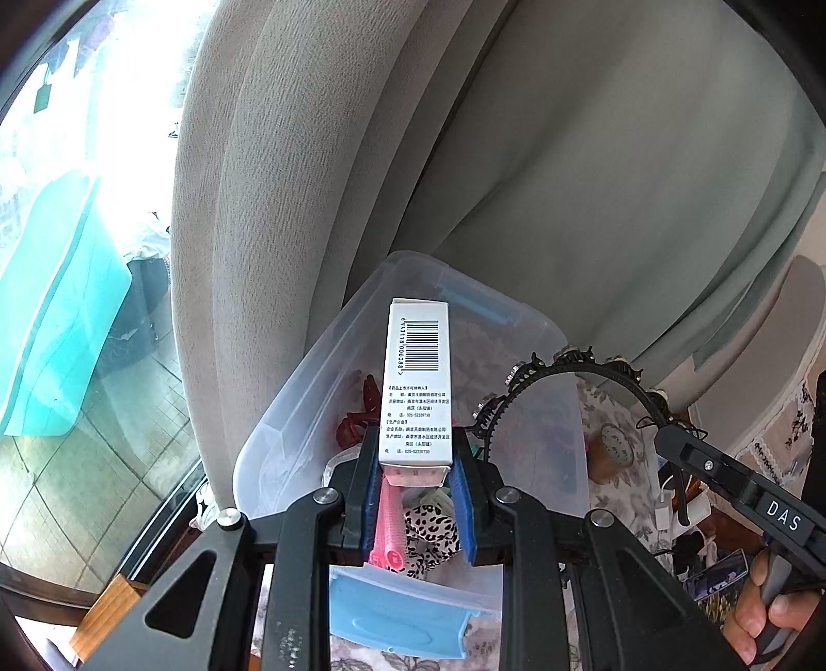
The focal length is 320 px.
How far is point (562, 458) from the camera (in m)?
0.21
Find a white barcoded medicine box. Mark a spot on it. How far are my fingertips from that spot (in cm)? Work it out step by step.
Where the fingertips would meet: at (410, 436), depth ≈ 13.1 cm
White barcoded medicine box: at (414, 438), depth ≈ 9.7 cm
Ahead = object depth − fingertip depth = 9.7 − 13.1 = -3.4 cm
Right of the fingertips ≈ 0.1 cm
Down from the fingertips ≈ -0.8 cm
Distance = √(ahead² + right² + down²) = √((-3.4)² + 0.1² + (-0.8)²) = 3.5 cm
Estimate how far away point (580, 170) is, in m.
0.30
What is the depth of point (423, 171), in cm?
37.1
